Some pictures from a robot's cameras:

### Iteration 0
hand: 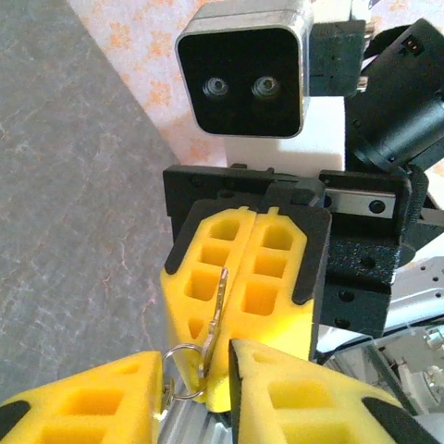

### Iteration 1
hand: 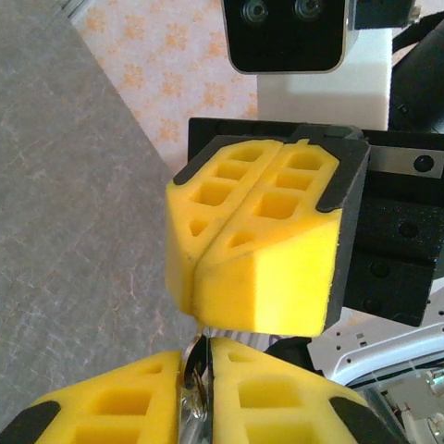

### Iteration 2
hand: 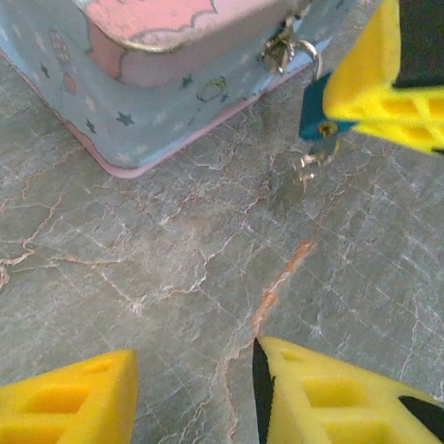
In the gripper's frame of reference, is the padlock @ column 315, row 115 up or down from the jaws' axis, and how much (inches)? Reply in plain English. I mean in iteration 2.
Shift 1.9 in up to line up.

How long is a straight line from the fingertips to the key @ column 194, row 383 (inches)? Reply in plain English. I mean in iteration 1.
The gap is 0.4 in.

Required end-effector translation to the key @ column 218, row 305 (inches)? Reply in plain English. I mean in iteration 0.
Estimate: 0.3 in right, 0.1 in up and 0.7 in forward.

